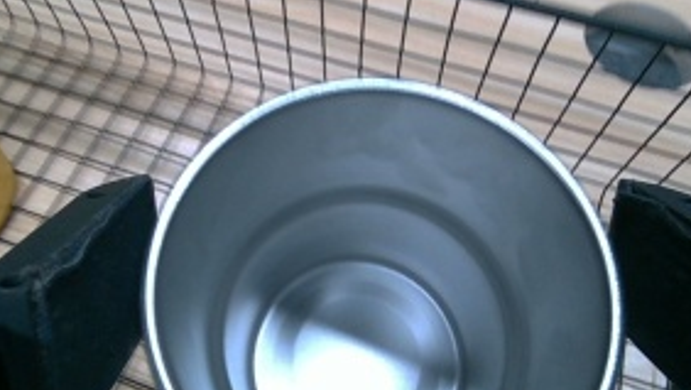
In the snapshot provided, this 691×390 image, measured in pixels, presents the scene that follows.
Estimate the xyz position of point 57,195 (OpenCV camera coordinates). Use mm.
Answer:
(-105, 0, 190)

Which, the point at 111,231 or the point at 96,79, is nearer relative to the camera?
the point at 111,231

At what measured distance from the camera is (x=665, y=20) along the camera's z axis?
237mm

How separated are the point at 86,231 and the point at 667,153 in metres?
0.208

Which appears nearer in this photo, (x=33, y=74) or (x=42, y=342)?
(x=42, y=342)

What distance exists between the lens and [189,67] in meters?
0.221

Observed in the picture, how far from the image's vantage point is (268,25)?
0.233 meters

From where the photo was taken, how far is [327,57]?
22.5cm

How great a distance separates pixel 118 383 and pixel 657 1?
26.9 centimetres

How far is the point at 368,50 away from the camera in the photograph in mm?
228

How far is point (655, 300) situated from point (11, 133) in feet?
0.718

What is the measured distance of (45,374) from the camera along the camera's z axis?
2.48 inches

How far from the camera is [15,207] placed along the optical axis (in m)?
0.187

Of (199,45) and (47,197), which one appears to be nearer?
(47,197)

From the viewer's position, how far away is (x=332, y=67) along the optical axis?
223 mm

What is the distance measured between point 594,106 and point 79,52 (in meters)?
0.215

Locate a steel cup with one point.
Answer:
(373,285)

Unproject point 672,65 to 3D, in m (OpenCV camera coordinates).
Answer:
(0.137, -0.055, 0.224)
